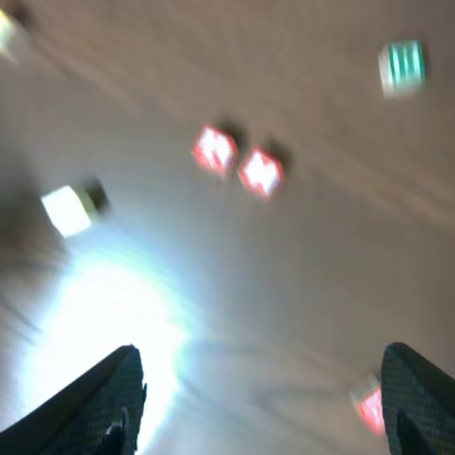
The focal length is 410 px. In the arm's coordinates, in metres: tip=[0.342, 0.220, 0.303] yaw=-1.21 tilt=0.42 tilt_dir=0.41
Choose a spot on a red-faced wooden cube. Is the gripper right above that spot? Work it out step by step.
Red-faced wooden cube: at (262, 168)
Spot straight below the gripper: (265, 259)
Offset right in the picture ≈ -0.003 m
Offset up in the picture ≈ 0.085 m
Picture right, in the arm's axes = (cos(yaw), sin(yaw)) = (cos(-1.21), sin(-1.21)) = (0.353, -0.936)
Picture up, in the arm's axes = (-sin(yaw), cos(yaw)) = (0.936, 0.353)
Move = offset right · picture right + offset up · picture up = -0.003 · (0.353, -0.936) + 0.085 · (0.936, 0.353) = (0.079, 0.033) m
Goal = tip + move = (0.342, 0.220) + (0.079, 0.033) = (0.421, 0.253) m
Length of the move = √(0.079² + 0.033²) = 0.086 m
Lined up (within 0.02 m)? 0.086 ≥ 0.02, so no
